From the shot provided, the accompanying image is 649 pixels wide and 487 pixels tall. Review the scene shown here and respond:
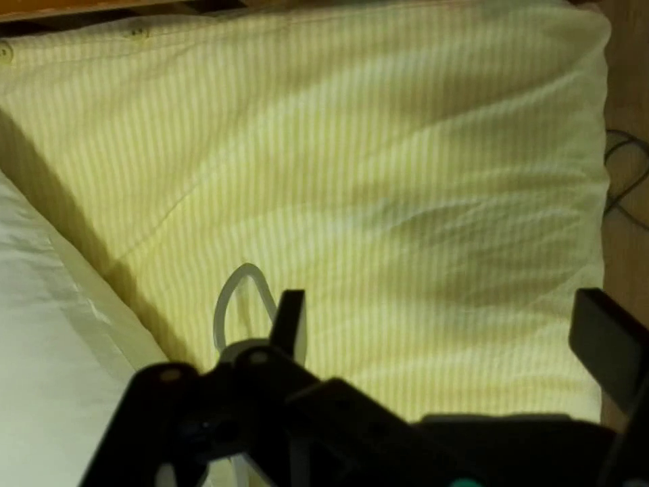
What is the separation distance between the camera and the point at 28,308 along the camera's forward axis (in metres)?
0.35

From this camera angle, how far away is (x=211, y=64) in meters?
0.38

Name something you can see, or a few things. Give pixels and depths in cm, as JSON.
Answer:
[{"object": "pale yellow striped comforter", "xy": [400, 203], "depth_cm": 38.8}]

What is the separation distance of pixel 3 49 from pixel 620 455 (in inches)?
18.54

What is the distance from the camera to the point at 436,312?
41.2 centimetres

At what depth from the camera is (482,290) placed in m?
0.40

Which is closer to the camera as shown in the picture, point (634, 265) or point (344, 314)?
point (344, 314)

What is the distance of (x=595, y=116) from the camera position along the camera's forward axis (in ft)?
1.25

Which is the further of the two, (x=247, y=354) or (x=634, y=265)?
(x=634, y=265)

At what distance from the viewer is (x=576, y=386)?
0.42 metres

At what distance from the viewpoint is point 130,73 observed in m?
0.39

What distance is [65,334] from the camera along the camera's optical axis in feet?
1.17

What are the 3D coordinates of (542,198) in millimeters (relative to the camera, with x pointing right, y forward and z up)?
(169, 376, 35)

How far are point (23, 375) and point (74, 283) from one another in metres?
0.07

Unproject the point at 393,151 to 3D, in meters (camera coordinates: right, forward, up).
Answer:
(0.053, 0.377, 0.070)

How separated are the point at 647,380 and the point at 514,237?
0.985 feet

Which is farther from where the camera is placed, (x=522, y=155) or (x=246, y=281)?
(x=246, y=281)

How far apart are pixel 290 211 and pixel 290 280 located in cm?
6.2
